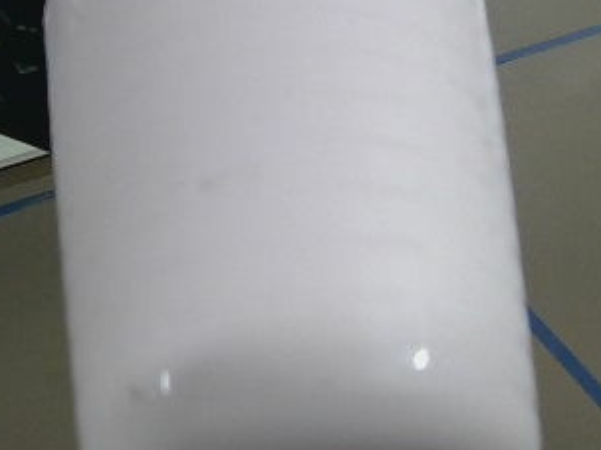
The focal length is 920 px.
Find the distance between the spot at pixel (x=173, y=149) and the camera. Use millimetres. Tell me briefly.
Somewhere near 137 mm.
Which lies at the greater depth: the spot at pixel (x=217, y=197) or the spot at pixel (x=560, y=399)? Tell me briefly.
The spot at pixel (x=560, y=399), it's more distant.
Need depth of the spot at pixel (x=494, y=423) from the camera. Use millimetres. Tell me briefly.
138 mm.
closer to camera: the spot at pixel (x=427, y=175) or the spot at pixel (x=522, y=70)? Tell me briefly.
The spot at pixel (x=427, y=175) sits closer.
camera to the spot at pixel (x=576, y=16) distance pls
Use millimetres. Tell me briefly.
Maybe 762 mm.
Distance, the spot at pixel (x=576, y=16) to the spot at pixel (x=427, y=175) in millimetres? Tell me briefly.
About 674 mm, straight-line.
